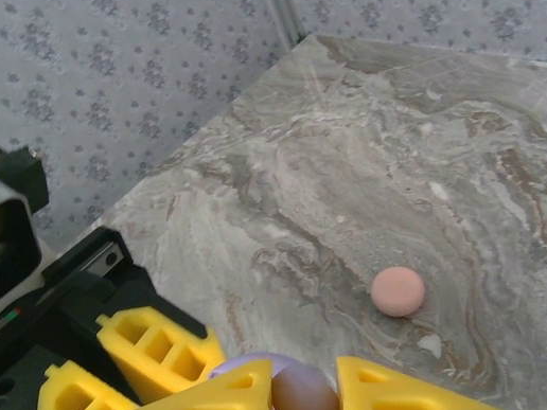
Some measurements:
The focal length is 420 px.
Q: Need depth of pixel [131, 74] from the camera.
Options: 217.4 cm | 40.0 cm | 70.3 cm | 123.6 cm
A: 70.3 cm
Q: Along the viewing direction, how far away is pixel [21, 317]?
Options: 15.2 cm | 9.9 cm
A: 15.2 cm
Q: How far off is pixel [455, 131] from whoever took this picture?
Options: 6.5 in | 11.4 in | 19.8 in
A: 19.8 in
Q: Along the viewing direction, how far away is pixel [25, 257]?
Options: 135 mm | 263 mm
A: 135 mm
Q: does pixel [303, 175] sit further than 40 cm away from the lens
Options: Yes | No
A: Yes
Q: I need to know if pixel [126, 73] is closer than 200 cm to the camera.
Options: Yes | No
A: Yes
